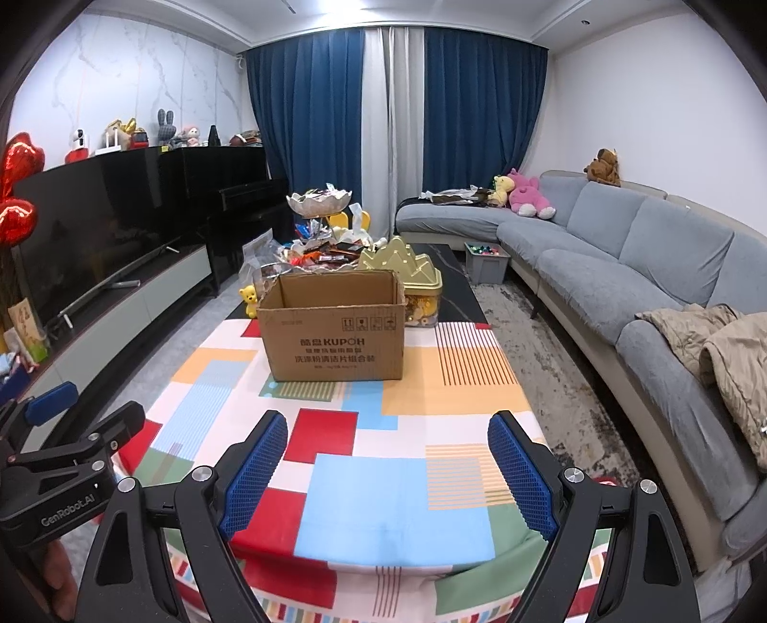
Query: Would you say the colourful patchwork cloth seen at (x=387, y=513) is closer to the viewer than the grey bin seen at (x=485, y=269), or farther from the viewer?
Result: closer
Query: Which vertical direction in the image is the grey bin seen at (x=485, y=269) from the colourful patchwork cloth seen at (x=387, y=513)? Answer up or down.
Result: up
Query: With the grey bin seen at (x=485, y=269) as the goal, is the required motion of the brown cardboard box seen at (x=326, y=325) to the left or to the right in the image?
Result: right
